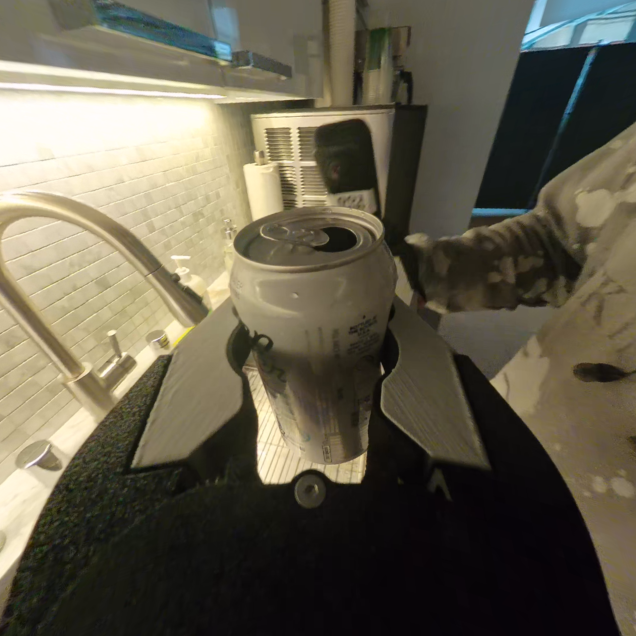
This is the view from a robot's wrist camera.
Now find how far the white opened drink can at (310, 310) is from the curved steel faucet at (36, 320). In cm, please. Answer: Somewhere around 47.9 cm.
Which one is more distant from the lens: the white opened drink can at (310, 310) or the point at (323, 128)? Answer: The point at (323, 128) is more distant.
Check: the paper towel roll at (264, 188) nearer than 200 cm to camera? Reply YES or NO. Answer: YES
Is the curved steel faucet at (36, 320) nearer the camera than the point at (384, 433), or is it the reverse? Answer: The point at (384, 433) is nearer the lens.
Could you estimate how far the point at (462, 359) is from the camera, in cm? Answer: Somewhere near 8.9 cm.
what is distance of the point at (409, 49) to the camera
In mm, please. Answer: 1415 mm.
